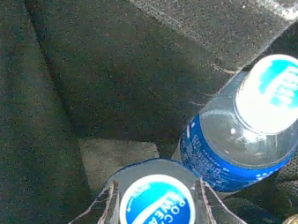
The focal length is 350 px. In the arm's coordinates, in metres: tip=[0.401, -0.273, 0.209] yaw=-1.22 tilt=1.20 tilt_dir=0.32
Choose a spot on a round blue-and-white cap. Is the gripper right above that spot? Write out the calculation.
Round blue-and-white cap: pixel (156, 213)
Where the gripper would land: (160, 190)
Gap right in the image ≈ -0.002 m
Gap up in the image ≈ -0.012 m
Image right, in the arm's axes = (cos(yaw), sin(yaw)) = (cos(-1.22), sin(-1.22)) = (0.344, -0.939)
Image up, in the arm's axes = (-sin(yaw), cos(yaw)) = (0.939, 0.344)
Move = gap right × image right + gap up × image up = -0.002 × (0.344, -0.939) + (-0.012) × (0.939, 0.344) = (-0.012, -0.002) m
New position = tip + move = (0.401, -0.273) + (-0.012, -0.002) = (0.389, -0.275) m
Distance to move = √((-0.012)² + (-0.002)²) = 0.012 m
Lined up (within 0.02 m)? 0.012 < 0.02, so yes
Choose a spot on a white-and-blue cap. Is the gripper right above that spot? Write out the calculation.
White-and-blue cap: pixel (279, 92)
Where the gripper would land: (160, 190)
Gap right in the image ≈ 0.049 m
Gap up in the image ≈ 0.038 m
Image right, in the arm's axes = (cos(yaw), sin(yaw)) = (cos(-1.22), sin(-1.22)) = (0.344, -0.939)
Image up, in the arm's axes = (-sin(yaw), cos(yaw)) = (0.939, 0.344)
Move = gap right × image right + gap up × image up = 0.049 × (0.344, -0.939) + 0.038 × (0.939, 0.344) = (0.053, -0.033) m
New position = tip + move = (0.401, -0.273) + (0.053, -0.033) = (0.454, -0.306) m
Distance to move = √(0.053² + (-0.033)²) = 0.062 m
Lined up (within 0.02 m)? 0.062 ≥ 0.02, so no
